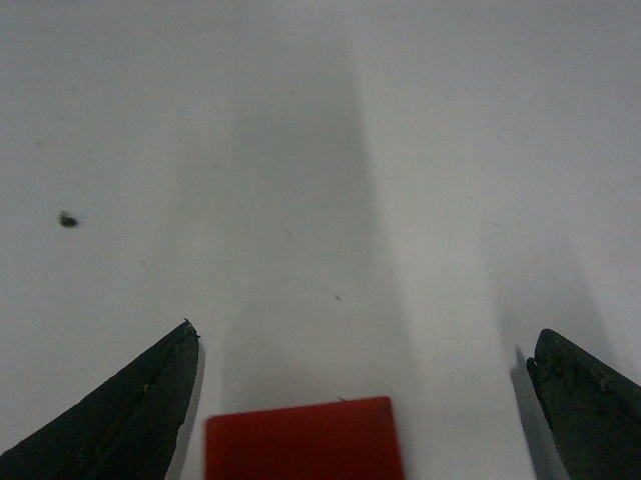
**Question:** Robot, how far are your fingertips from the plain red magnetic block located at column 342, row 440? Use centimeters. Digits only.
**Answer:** 2.4

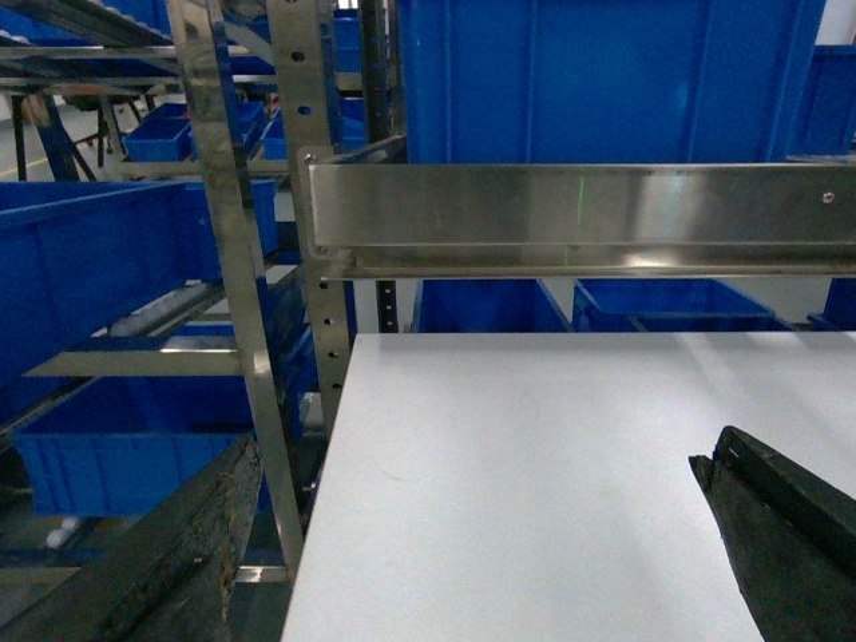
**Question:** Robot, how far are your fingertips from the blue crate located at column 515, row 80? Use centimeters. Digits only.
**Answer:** 40.1

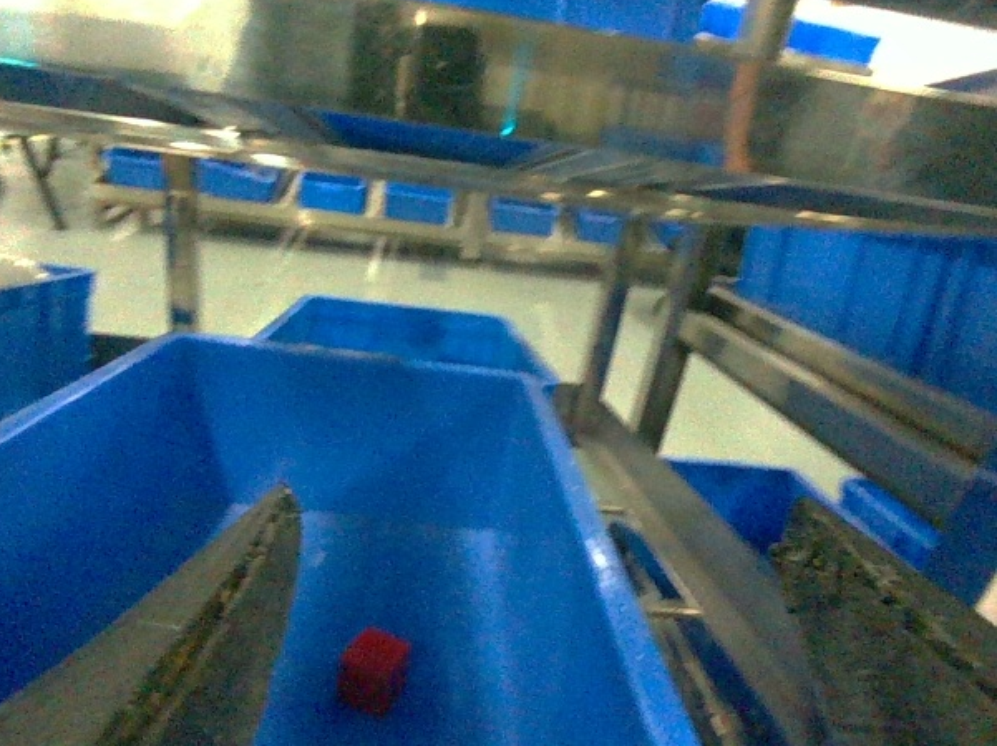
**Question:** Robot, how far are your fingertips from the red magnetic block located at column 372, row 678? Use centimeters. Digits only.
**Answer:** 37.5

